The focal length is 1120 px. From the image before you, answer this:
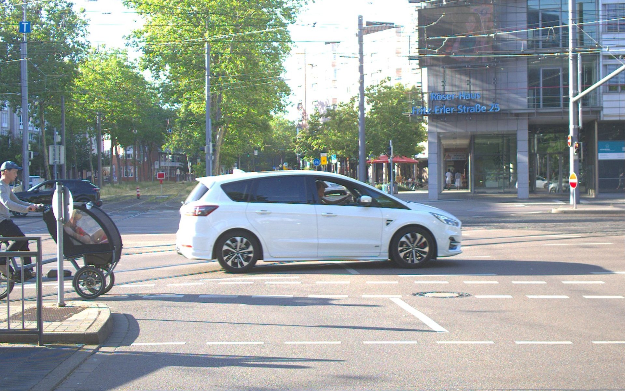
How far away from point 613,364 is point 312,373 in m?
2.55

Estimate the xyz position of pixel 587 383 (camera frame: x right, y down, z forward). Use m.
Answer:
(2.08, 1.43, 8.39)

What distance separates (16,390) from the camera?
797 centimetres

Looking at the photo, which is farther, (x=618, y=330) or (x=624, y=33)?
(x=624, y=33)

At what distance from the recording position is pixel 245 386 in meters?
8.16

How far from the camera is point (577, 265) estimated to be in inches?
741

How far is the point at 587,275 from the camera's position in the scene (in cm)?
1706

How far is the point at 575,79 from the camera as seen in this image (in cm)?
7111

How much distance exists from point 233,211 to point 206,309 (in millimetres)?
5033

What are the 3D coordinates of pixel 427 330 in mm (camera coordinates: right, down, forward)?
(1179, 1382, 11212)

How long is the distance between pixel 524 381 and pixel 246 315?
4589mm

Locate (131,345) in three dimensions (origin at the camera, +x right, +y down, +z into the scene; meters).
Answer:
(-1.66, 1.42, 10.36)

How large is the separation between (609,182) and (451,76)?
35.1 feet

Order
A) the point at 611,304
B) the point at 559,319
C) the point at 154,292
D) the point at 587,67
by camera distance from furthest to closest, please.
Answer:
the point at 587,67
the point at 154,292
the point at 611,304
the point at 559,319

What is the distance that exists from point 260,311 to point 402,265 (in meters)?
5.82

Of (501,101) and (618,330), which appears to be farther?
(501,101)

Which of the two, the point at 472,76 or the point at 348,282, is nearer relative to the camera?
the point at 348,282

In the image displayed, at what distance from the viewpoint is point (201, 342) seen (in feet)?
34.2

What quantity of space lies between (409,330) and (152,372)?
10.9 ft

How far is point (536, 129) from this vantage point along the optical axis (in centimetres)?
6250

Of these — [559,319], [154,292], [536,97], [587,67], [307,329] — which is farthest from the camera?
[536,97]

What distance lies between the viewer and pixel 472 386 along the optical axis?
8193 mm

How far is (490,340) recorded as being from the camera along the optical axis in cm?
1061
